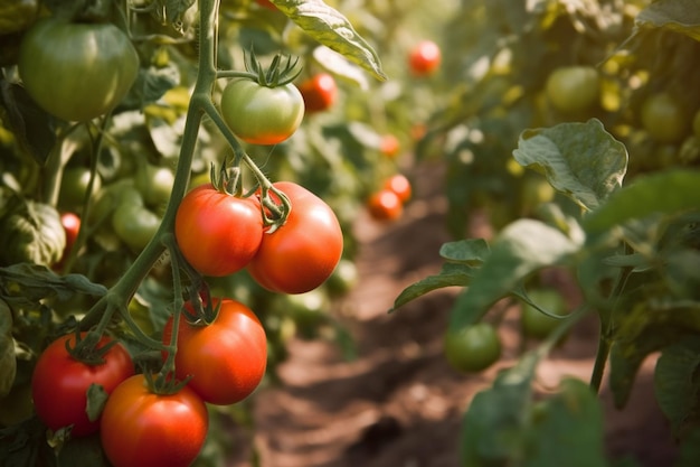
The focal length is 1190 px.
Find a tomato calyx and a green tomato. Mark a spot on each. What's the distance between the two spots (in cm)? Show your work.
Tomato calyx: pixel (273, 71), depth ≈ 77.7 cm
Green tomato: pixel (76, 67), depth ≈ 74.4 cm
Gap in the image plane ≈ 12.1 cm
Depth gap = 77.7 - 74.4 = 3.3 cm
Straight-line distance = √(gap in the image plane² + depth gap²) = √(12.1² + 3.3²) = 12.5 cm
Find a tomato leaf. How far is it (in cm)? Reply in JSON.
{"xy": [511, 267], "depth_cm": 60.9}
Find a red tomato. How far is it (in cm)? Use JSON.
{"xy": [299, 245], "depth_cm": 76.2}
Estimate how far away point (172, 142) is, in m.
1.01
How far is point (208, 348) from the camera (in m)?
0.76
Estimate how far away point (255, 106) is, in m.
0.76
